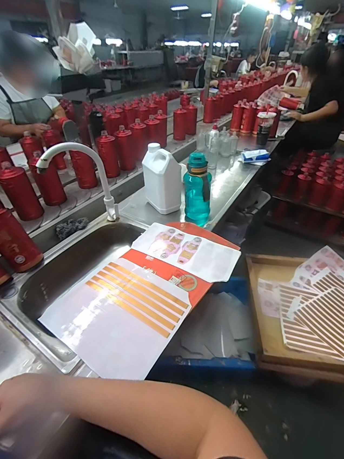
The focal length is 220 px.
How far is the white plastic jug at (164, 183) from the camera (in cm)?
83.5
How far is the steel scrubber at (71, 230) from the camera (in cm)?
77.6
